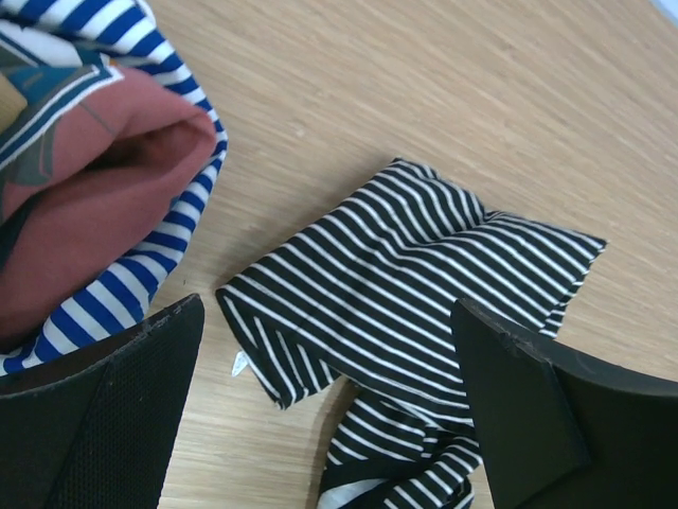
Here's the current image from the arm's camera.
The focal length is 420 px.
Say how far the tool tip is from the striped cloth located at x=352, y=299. The striped cloth located at x=352, y=299 lies roughly 108 millimeters from the fingertips.
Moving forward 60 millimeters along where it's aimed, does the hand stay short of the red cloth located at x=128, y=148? No
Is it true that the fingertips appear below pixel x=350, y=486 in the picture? No.
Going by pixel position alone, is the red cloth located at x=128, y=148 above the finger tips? Yes.
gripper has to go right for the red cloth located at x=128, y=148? No
